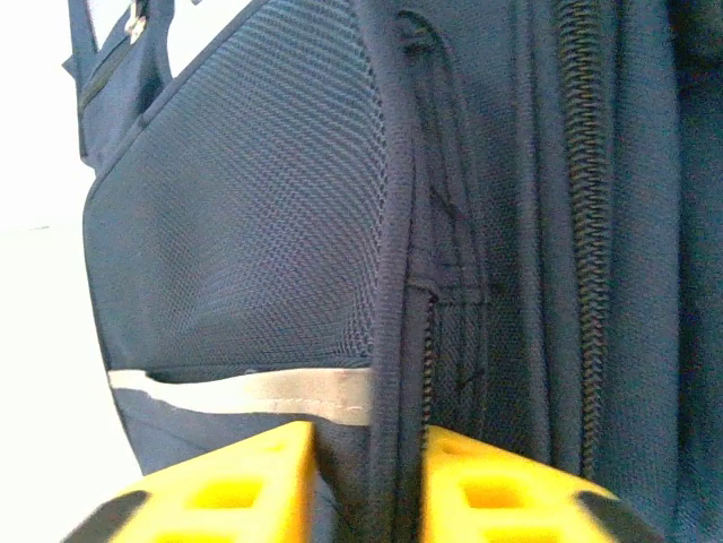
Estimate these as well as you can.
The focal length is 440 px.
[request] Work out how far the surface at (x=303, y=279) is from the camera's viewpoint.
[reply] approx. 98 millimeters
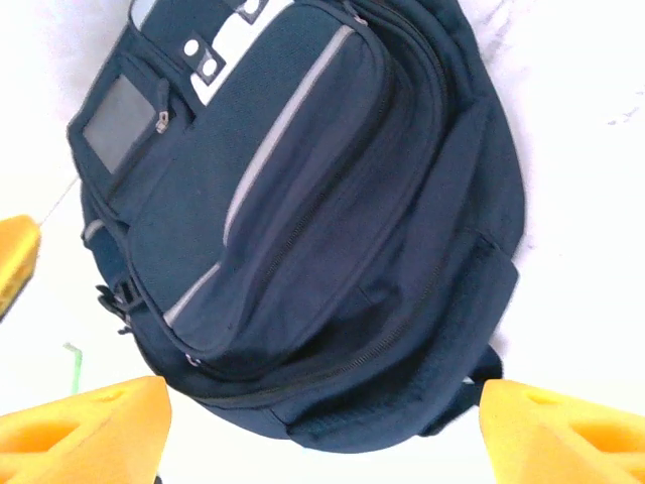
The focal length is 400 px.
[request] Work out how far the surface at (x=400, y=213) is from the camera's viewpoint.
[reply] approx. 197 millimeters
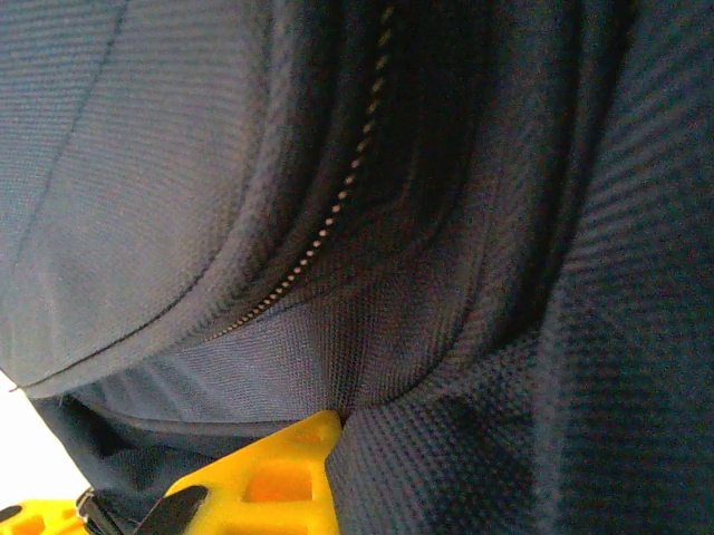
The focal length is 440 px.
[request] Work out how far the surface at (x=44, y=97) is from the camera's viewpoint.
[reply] approx. 82 millimeters
